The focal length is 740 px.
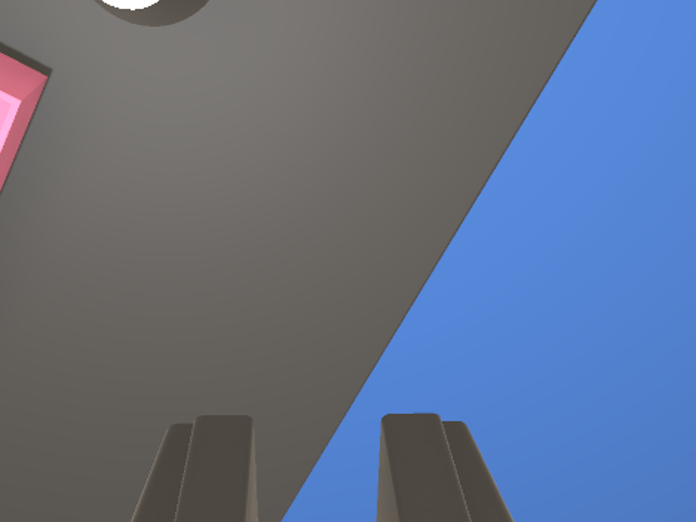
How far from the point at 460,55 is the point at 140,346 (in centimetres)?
24.2

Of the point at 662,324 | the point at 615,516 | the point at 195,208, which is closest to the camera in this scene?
the point at 195,208

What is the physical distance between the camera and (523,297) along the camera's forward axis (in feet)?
4.767

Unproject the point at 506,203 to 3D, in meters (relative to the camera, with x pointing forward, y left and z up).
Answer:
(1.356, -0.284, 0.103)

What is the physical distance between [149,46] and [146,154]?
55mm

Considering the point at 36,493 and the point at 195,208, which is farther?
the point at 36,493

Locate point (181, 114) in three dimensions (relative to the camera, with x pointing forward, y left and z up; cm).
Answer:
(37.0, 8.4, 7.4)

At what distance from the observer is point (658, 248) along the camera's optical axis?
1.427 m

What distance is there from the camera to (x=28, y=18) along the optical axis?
342 mm

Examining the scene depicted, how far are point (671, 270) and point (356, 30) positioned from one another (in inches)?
49.53

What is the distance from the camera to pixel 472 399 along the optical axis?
156.1cm

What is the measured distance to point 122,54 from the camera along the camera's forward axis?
35.3cm

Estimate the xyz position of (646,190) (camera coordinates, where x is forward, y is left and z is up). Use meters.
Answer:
(1.368, -0.532, 0.126)

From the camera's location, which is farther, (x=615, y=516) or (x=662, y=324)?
(x=615, y=516)

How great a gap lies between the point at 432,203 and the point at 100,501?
0.976ft

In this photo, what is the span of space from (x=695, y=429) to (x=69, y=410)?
5.027ft

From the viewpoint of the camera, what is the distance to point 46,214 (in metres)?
0.388

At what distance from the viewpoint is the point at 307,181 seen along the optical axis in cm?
39.3

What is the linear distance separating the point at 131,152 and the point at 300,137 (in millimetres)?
88

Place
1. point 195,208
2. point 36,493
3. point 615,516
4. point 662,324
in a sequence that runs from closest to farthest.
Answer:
point 195,208 → point 36,493 → point 662,324 → point 615,516

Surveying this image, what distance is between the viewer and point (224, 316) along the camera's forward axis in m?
0.427

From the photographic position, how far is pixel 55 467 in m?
0.470
